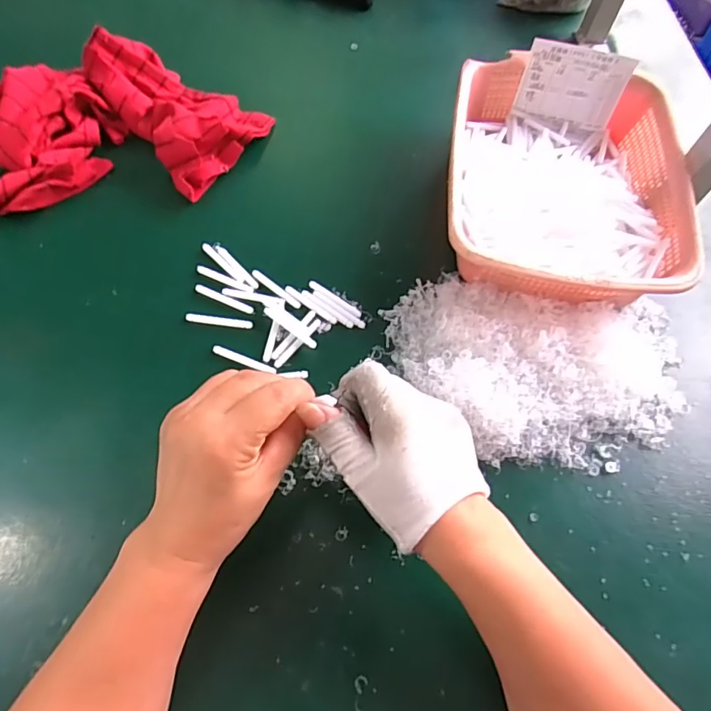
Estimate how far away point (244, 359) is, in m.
0.43
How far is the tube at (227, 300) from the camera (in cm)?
45.9
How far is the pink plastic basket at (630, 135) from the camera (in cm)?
49.0
